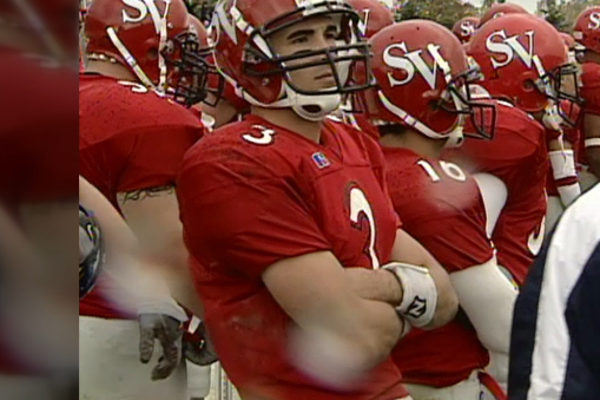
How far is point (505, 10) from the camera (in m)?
15.656
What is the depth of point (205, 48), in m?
8.523
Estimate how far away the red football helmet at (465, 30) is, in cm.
1603.1
